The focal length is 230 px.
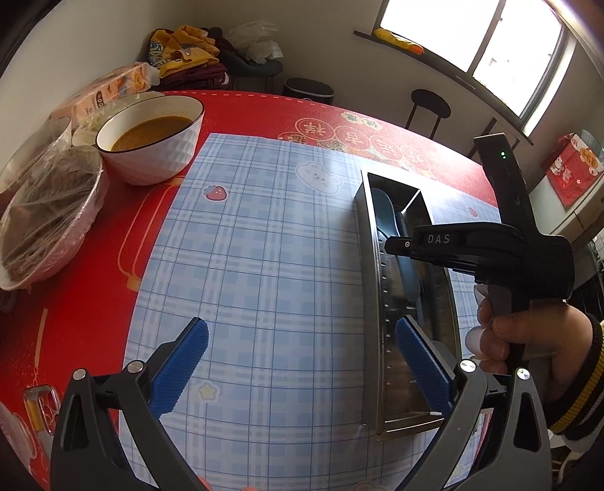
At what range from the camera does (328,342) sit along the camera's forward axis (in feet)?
0.631

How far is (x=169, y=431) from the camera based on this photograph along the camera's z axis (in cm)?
12.2

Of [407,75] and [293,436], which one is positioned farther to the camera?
[407,75]

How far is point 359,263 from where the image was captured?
242mm

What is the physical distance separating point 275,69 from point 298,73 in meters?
0.214

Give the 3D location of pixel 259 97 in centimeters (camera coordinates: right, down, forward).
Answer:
(-8.7, -33.3, 42.1)

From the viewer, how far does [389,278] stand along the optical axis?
0.238 m

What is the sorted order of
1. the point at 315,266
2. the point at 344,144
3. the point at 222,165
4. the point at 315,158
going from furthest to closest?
the point at 344,144, the point at 315,158, the point at 222,165, the point at 315,266

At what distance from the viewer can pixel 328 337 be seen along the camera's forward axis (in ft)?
0.639

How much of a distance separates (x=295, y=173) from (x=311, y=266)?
0.138 metres

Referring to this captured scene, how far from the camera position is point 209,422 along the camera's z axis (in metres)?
0.136

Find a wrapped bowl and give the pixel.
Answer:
(48,211)

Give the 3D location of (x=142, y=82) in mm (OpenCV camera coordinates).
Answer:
(-389, -415, 355)

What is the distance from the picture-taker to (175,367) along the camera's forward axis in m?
0.073

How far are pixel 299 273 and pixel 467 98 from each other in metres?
1.486

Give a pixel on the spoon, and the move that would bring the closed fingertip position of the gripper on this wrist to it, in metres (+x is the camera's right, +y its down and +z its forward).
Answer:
(389, 215), offset (0.109, -0.078, 0.137)

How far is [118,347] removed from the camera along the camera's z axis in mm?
146

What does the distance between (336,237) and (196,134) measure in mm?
207

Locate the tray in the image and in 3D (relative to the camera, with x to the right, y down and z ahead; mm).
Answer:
(371, 302), at (64, 46, 198)

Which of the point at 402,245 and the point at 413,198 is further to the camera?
the point at 413,198
